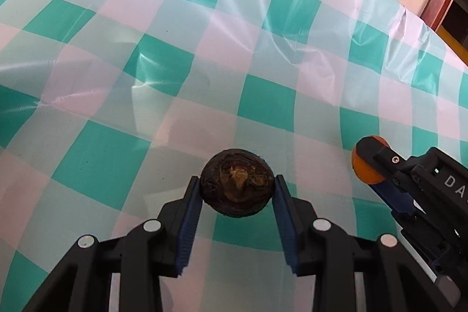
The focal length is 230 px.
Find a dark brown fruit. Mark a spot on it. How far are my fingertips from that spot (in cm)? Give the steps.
Where the fingertips would meet: at (238, 185), depth ≈ 13.1 cm
Dark brown fruit: at (236, 179), depth ≈ 10.7 cm
Forward = object depth - fingertip depth = 10.7 - 13.1 = -2.4 cm
Right of the fingertips ≈ -0.1 cm
Down from the fingertips ≈ -0.9 cm
Straight-line distance = √(forward² + right² + down²) = √((-2.4)² + (-0.1)² + (-0.9)²) = 2.6 cm
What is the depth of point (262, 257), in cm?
12.2
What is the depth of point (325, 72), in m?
0.24
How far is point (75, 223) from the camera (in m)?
0.10
